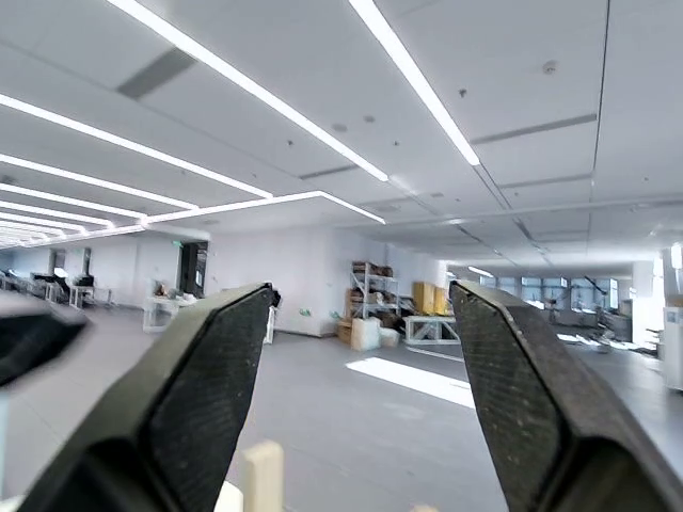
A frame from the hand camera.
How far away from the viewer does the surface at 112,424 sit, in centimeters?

About 6.1 centimeters.

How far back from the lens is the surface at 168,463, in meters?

About 0.065 meters.

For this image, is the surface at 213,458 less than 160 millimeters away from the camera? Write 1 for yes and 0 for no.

1

